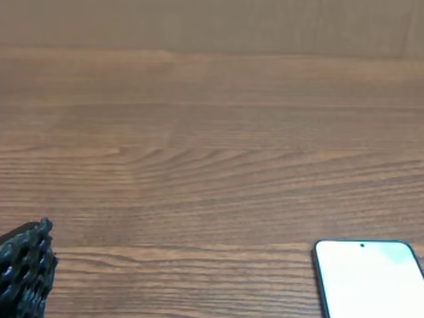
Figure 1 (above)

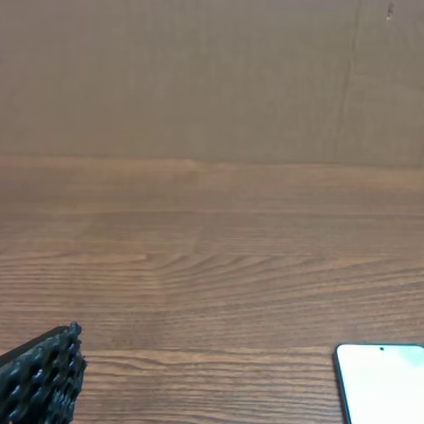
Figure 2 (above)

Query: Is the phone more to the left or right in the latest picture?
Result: Right.
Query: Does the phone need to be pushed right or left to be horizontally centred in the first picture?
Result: Left.
